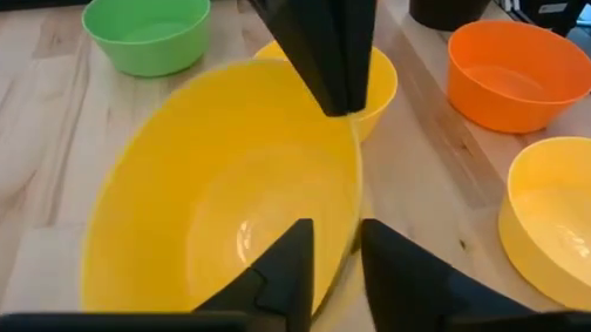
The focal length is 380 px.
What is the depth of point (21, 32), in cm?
42.3
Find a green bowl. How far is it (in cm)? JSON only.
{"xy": [144, 20], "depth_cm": 41.0}
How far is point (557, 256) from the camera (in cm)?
25.5
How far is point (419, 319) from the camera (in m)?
0.07
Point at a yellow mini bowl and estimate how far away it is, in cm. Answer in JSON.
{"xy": [381, 76], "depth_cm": 31.6}
